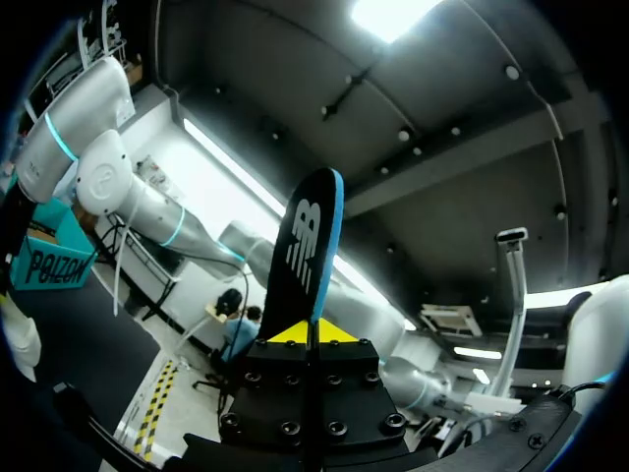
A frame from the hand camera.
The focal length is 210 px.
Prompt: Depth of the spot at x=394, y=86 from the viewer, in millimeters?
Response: About 1506 millimeters from the camera.

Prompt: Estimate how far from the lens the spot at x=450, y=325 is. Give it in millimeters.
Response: About 2995 millimeters.

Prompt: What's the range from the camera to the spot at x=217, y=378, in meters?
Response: Looks like 1.797 meters.

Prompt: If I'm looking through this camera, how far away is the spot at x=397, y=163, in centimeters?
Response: Roughly 206.7 centimeters from the viewpoint.

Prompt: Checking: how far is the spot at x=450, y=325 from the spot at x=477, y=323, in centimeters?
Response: Just about 59.8 centimeters.

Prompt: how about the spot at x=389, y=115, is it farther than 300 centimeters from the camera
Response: No

